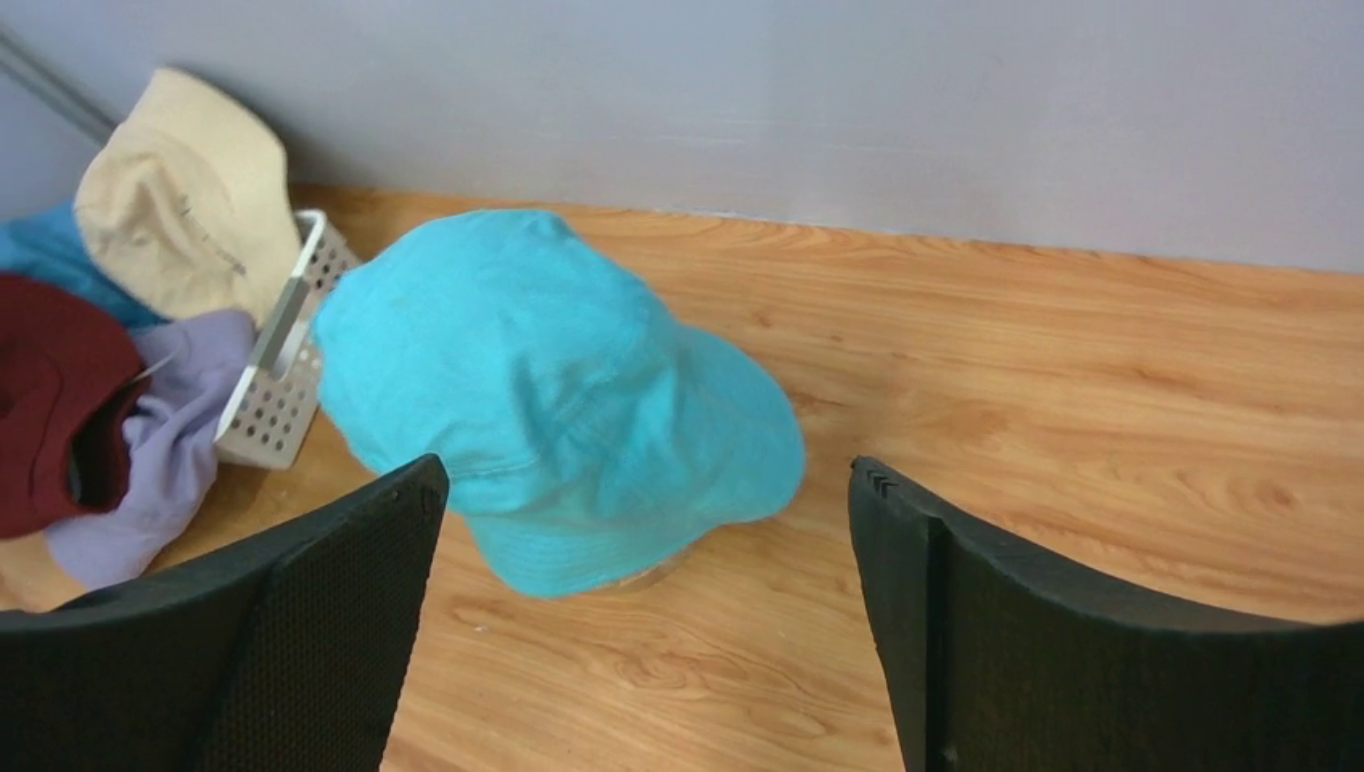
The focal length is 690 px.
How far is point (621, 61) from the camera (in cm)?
44.5
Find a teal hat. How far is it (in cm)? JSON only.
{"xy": [649, 464], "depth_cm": 30.0}
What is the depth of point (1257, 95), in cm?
33.7
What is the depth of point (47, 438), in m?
0.495
